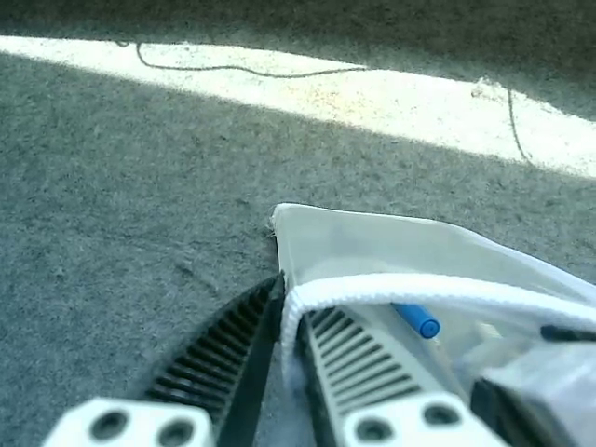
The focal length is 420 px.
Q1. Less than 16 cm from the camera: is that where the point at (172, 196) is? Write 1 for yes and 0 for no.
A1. 0

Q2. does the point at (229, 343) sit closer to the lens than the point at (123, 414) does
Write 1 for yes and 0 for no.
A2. 0

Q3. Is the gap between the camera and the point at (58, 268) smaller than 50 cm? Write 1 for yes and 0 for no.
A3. 1

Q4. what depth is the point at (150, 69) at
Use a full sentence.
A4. The z-distance from the camera to the point at (150, 69) is 34.9 cm.

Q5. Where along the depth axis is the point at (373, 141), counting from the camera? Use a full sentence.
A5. The z-distance from the camera to the point at (373, 141) is 33.2 cm.

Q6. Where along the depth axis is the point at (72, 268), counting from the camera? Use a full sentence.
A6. The camera sees the point at (72, 268) at a depth of 30.1 cm.

